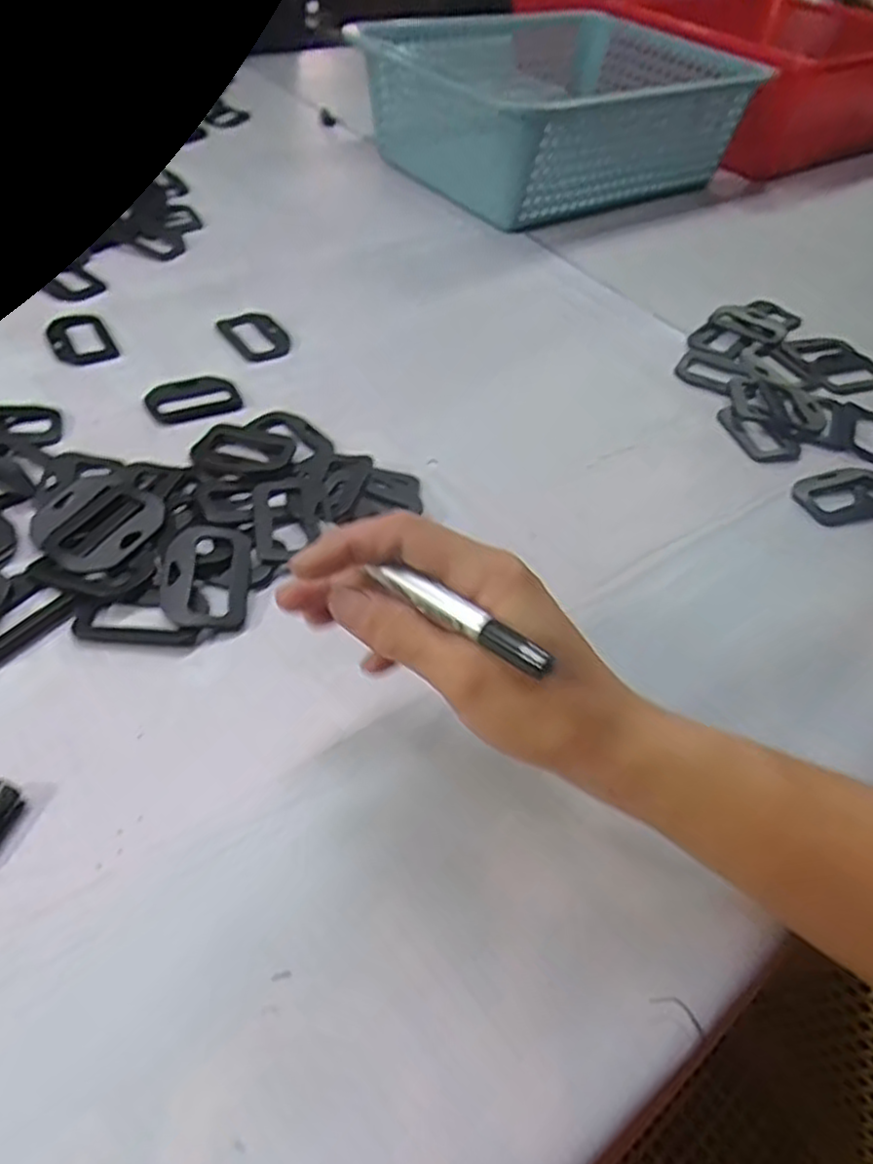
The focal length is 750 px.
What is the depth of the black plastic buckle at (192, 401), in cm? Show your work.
Endpoints: (146, 409), (238, 391)
True span ≈ 6.2 cm
Span in pixels = √((238 - 146)² + (409 - 391)²) = 94 px
Depth = focal length × true span / span in pixels = 750 × 6.2 / 94 = 49.5 cm
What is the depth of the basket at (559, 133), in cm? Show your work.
Endpoints: (369, 98), (771, 76)
True span ≈ 43.0 cm
Span in pixels = √((771 - 369)² + (98 - 76)²) = 403 px
Depth = focal length × true span / span in pixels = 750 × 43.0 / 403 = 80.0 cm
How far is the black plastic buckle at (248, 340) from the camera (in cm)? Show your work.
Endpoints: (221, 335), (289, 335)
True span ≈ 5.1 cm
Span in pixels = 289 - 221 = 68 px
Depth = focal length × true span / span in pixels = 750 × 5.1 / 68 = 56.2 cm
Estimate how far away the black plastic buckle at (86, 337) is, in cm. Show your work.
Endpoints: (46, 341), (115, 341)
True span ≈ 4.8 cm
Span in pixels = 115 - 46 = 69 px
Depth = focal length × true span / span in pixels = 750 × 4.8 / 69 = 52.2 cm
